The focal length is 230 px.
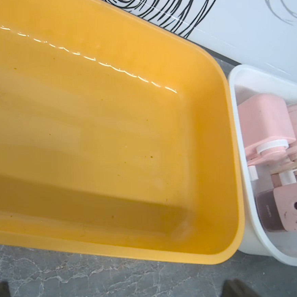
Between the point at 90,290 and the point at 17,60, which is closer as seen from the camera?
the point at 90,290

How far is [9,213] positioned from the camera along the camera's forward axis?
0.659ft

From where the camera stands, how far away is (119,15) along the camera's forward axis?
27.0cm

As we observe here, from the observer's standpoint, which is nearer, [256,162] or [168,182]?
[168,182]

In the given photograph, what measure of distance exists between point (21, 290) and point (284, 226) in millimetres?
323

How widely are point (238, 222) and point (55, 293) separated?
191mm

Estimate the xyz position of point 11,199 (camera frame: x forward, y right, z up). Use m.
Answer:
(0.205, -0.135, -0.047)

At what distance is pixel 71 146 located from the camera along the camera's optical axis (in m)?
0.254

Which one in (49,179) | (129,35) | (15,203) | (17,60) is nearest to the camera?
(15,203)

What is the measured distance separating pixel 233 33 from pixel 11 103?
0.424m

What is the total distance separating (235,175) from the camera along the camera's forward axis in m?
0.265

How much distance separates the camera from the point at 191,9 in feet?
1.430

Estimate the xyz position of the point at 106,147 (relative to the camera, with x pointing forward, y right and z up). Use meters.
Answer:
(0.276, -0.053, 0.000)

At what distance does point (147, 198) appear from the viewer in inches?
10.97

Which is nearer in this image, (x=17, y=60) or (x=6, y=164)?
(x=6, y=164)

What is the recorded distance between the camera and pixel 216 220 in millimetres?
265

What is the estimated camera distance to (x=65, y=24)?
269 mm

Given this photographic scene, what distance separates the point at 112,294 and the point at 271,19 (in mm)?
496

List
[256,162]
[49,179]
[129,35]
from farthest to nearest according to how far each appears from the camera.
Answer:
[256,162] > [129,35] > [49,179]

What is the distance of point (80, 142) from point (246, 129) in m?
0.225

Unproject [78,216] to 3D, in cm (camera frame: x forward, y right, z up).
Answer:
(23.1, -7.5, -6.8)

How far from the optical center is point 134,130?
305 mm

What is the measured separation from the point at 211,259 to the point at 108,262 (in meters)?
0.102
